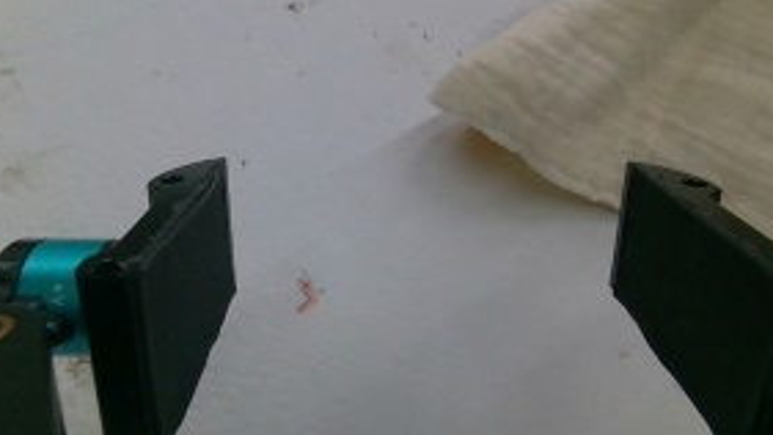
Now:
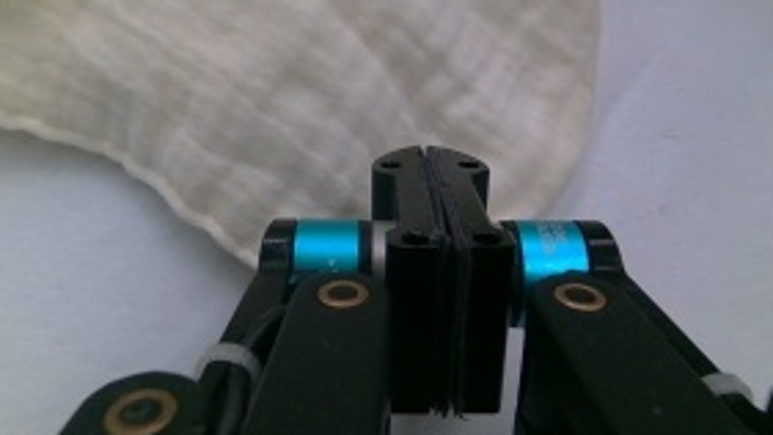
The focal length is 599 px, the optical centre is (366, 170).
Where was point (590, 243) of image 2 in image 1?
on the gripper
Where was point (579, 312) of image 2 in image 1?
on the gripper
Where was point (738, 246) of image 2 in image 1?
out of view
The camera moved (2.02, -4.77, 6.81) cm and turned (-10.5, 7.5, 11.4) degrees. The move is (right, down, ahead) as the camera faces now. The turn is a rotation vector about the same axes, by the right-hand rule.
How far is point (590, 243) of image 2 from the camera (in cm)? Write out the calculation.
In image 1: it moves with the camera, so can't triangulate
Depth ≈ 8.2 cm
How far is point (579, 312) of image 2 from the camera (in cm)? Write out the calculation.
In image 1: it moves with the camera, so can't triangulate
Depth ≈ 6.9 cm
